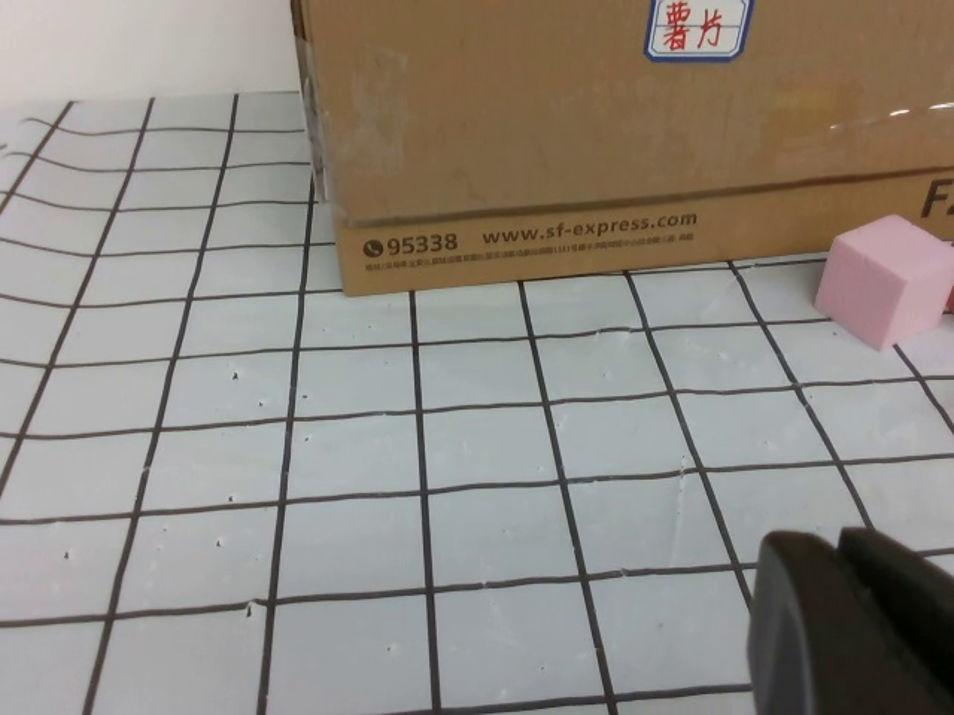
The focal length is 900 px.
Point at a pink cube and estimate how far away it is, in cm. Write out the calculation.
Position in the image: (889, 271)
Edge pixels: (831, 250), (941, 313)
Size in pixels = sqrt((941 - 831)^2 + (313 - 250)^2) = 127 px
Physical size: about 5.1 cm
Depth = focal length * physical size / size in pixels = 900 * 5.1 / 127 = 36.1 cm
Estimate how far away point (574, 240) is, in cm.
39.2
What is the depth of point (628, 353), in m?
0.367
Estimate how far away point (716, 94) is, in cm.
35.1
